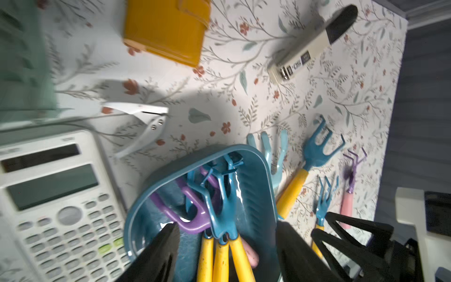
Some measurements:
(1) If a vertical line through the gripper splits the frame and I delete the piece lacking the calculator, is it the right or left piece that gets deleted?
Solution: right
(2) If this photo were flipped horizontally, would the yellow wallet appear on the left or right side of the gripper?
Solution: right
(3) To move the calculator farther from the frame's centre, would a left or right pan of the camera help?
Solution: right
(4) If the photo is cropped starting at the lower edge, would the yellow wallet be removed before the calculator?
Solution: no
(5) Turn the image a quarter turn anticlockwise: which of the yellow wallet or the calculator is then nearer the right-hand edge?
Solution: the calculator
